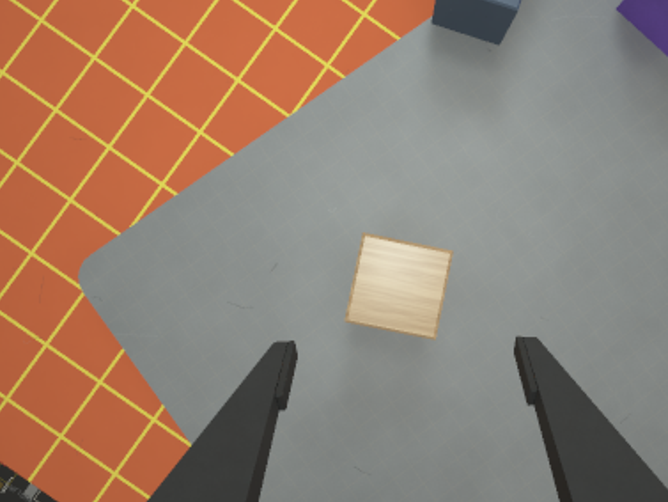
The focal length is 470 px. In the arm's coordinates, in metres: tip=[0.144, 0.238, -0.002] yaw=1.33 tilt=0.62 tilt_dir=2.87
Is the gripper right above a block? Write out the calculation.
Block: at (399, 286)
Spot straight below the gripper: (401, 309)
Gap right in the image ≈ 0.000 m
Gap up in the image ≈ 0.010 m
Image right, in the arm's axes = (cos(yaw), sin(yaw)) = (cos(1.33), sin(1.33)) = (0.238, 0.971)
Image up, in the arm's axes = (-sin(yaw), cos(yaw)) = (-0.971, 0.238)
Move = gap right × image right + gap up × image up = 0.000 × (0.238, 0.971) + 0.010 × (-0.971, 0.238) = (-0.010, 0.002) m
New position = tip + move = (0.144, 0.238) + (-0.010, 0.002) = (0.134, 0.240) m
Length of the move = √((-0.010)² + 0.002²) = 0.010 m
Lined up (within 0.02 m)? 0.010 < 0.02, so yes
